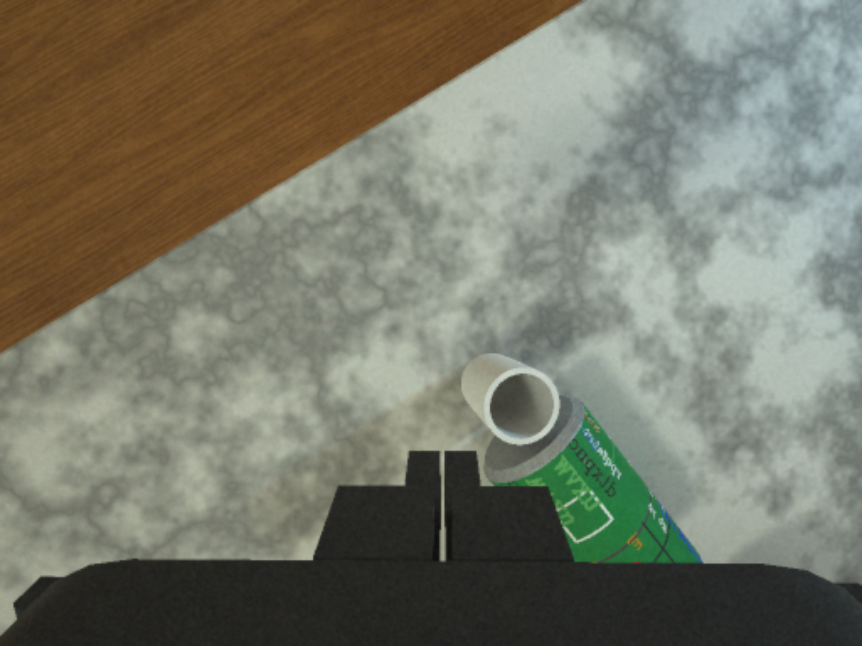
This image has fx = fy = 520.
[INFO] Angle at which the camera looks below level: 81 deg
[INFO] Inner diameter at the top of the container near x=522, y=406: 3.2 cm
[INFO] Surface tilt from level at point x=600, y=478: 20 deg
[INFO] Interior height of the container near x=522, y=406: 5.4 cm
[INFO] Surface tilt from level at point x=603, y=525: 4 deg
